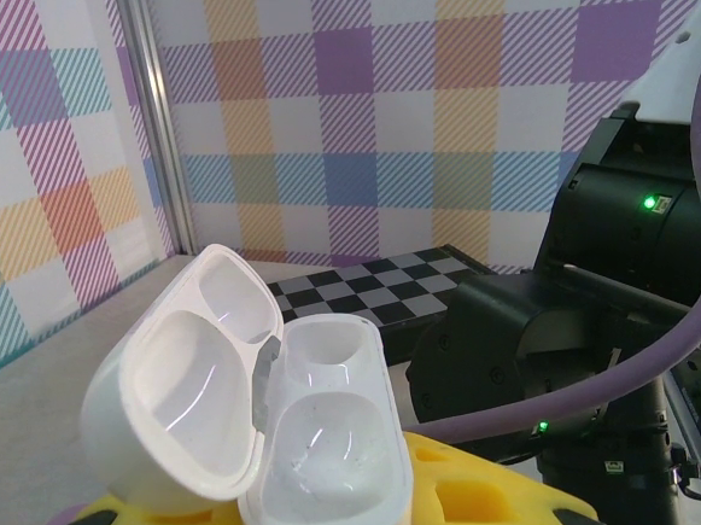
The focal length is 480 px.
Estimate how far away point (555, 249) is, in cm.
23.0
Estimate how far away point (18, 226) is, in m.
0.61
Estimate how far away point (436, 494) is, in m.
0.07
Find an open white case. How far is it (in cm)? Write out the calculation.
Position in the image: (314, 474)
Edge pixels: (117, 346), (411, 492)
Apparent span = √((411 − 117)² + (492 − 346)²) = 328 px
True span ≈ 4.0 cm
Depth = focal length × true span ÷ apparent span = 480 × 4.0 ÷ 328 = 5.9 cm
